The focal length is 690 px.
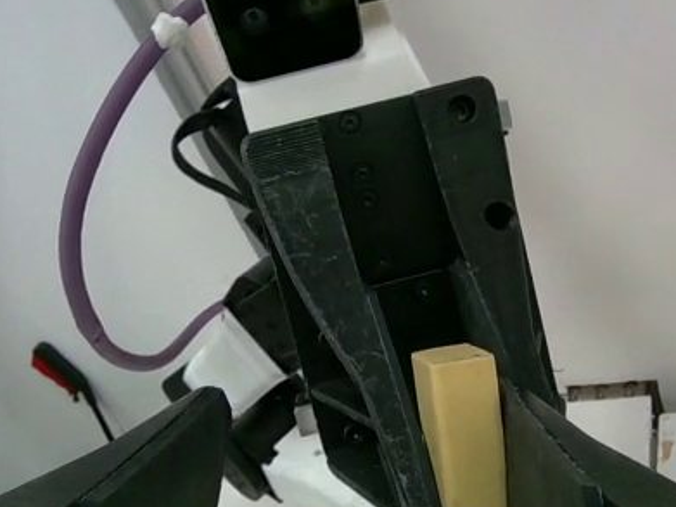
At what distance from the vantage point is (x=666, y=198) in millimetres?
563

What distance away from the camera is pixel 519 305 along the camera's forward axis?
16.4 cm

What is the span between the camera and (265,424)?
1.713ft

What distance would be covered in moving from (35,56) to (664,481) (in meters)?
0.845

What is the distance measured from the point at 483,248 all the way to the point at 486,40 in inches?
16.98

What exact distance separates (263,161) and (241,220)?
47.4 centimetres

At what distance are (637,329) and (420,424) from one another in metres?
0.562

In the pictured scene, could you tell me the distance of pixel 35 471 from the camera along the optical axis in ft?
4.382

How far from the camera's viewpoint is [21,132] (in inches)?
34.33

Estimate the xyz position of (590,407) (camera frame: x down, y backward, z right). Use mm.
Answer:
(156, -669, 257)

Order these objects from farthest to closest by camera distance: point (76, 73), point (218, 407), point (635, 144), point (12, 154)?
1. point (12, 154)
2. point (76, 73)
3. point (635, 144)
4. point (218, 407)

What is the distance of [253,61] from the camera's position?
20.7cm

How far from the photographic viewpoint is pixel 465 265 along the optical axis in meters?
0.171

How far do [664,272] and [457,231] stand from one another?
0.499 meters

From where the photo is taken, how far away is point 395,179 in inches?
7.80

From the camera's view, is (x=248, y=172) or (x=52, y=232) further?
(x=52, y=232)

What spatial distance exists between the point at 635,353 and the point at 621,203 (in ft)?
0.547

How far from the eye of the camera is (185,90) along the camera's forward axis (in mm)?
612

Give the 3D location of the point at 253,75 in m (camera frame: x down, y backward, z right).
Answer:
(-0.053, -0.211, -0.025)

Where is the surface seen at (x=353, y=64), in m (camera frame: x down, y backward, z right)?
(-0.056, -0.211, 0.005)

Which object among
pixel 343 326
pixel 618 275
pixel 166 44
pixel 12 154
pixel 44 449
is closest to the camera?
pixel 343 326

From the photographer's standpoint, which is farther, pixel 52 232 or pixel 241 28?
pixel 52 232

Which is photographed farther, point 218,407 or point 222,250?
point 222,250
